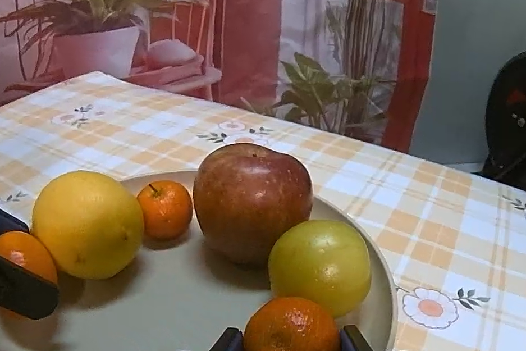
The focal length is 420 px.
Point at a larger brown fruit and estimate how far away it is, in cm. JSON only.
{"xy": [250, 191], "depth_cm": 19.5}
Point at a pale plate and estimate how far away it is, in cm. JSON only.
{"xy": [178, 295], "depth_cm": 20.5}
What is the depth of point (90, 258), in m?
0.178
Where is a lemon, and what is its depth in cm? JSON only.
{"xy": [88, 221], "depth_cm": 17.7}
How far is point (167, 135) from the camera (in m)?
0.369
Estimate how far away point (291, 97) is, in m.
0.797
